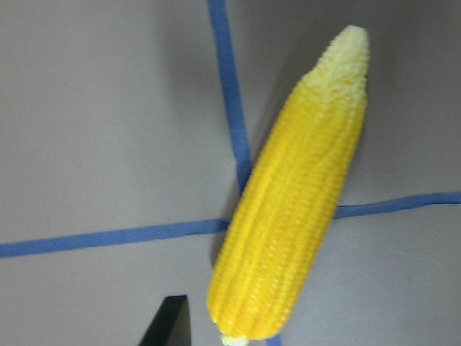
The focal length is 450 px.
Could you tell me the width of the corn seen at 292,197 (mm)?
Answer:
50 mm
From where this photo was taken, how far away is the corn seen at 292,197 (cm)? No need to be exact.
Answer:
24 cm
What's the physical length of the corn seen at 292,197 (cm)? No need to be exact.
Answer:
19 cm
